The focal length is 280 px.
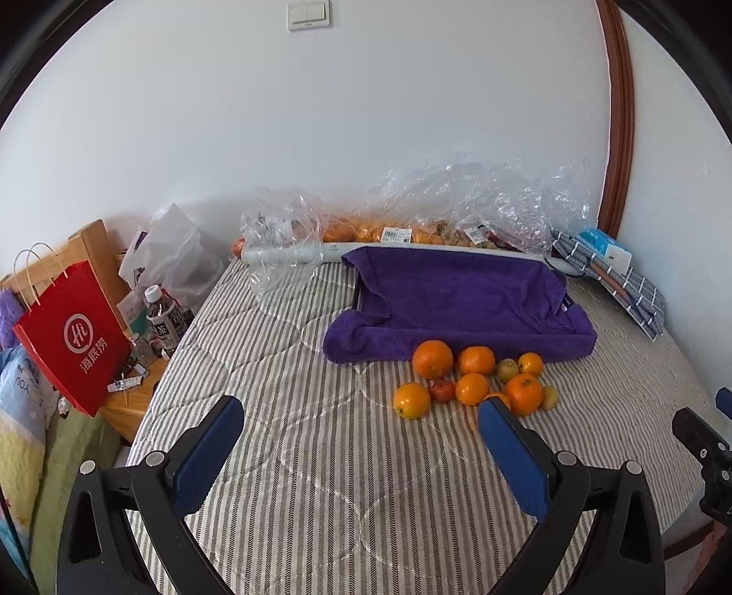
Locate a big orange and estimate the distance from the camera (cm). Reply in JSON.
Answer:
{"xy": [433, 359], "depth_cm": 26.9}

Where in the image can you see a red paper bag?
(73, 338)

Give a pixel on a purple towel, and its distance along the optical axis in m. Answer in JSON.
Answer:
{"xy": [457, 301], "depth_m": 0.383}

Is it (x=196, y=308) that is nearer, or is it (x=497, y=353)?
(x=497, y=353)

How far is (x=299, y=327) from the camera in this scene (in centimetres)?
36.0

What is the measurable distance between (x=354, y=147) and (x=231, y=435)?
55.9 cm

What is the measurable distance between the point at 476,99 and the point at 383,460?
0.652 metres

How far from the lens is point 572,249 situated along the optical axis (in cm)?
43.0

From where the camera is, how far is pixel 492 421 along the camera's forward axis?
0.099m

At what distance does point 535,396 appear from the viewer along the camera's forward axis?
0.743ft

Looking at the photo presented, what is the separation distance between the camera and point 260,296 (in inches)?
15.09

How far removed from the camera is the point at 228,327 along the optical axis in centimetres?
35.7

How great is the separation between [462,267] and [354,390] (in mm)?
283

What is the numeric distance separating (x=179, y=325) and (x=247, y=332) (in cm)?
18.4

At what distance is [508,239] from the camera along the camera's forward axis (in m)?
0.463

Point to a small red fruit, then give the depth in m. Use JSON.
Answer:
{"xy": [442, 389], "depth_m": 0.255}

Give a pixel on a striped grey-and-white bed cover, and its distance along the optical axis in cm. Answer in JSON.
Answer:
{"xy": [293, 457], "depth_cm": 21.8}

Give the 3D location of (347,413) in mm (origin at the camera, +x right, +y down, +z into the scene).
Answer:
(-13, 92, 259)

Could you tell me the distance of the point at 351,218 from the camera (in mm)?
552

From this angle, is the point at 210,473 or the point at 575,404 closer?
the point at 210,473

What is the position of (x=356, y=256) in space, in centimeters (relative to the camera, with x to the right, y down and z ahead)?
(-0.7, -9.0, 41.7)

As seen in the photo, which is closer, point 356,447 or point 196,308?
point 356,447

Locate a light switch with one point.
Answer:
(313, 12)
